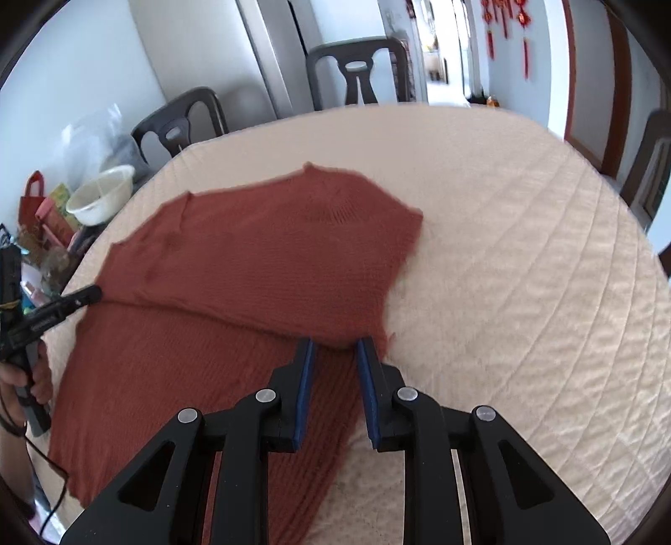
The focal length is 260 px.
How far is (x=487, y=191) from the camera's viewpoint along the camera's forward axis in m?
0.196

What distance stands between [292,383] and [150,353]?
0.143 metres

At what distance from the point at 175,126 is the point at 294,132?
1.970 feet

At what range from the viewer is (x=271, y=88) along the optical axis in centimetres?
83.6

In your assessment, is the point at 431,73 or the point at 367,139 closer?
the point at 367,139

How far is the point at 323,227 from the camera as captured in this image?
7.37 inches

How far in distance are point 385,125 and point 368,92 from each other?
70.8 centimetres

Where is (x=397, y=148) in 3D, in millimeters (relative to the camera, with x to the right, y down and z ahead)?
(77, -160, 276)

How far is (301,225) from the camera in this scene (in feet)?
0.644

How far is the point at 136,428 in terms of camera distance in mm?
114

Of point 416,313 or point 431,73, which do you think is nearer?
point 416,313

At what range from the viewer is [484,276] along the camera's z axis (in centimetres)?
14.6

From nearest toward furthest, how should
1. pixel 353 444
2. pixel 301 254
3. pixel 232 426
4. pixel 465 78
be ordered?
pixel 232 426 → pixel 353 444 → pixel 301 254 → pixel 465 78

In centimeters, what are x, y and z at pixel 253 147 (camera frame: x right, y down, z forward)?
(-14.1, -23.6, 39.9)

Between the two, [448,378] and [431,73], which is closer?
[448,378]

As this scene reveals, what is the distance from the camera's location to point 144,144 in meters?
0.677

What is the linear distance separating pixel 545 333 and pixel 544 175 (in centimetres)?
20.5

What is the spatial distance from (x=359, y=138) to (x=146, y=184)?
21.28 inches

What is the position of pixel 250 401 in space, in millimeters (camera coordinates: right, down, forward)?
(-26, 38, 71)

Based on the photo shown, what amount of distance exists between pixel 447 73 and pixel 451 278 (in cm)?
505.1

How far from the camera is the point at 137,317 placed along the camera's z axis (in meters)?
0.183

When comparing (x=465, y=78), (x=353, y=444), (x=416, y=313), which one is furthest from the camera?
(x=465, y=78)

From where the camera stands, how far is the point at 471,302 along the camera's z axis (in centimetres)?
13.8
